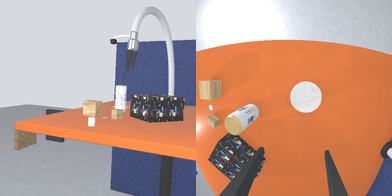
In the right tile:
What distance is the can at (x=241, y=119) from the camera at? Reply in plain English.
The camera is 26 centimeters from the can at (x=241, y=119).
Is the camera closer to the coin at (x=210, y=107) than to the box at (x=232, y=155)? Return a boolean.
False
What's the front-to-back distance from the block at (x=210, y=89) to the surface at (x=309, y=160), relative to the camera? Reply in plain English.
9 centimeters.
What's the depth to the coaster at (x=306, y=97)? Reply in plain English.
36 centimeters or so.
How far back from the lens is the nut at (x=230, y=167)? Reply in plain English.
Roughly 31 centimeters from the viewpoint.
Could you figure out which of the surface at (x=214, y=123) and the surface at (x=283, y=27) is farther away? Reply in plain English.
The farther one is the surface at (x=283, y=27).
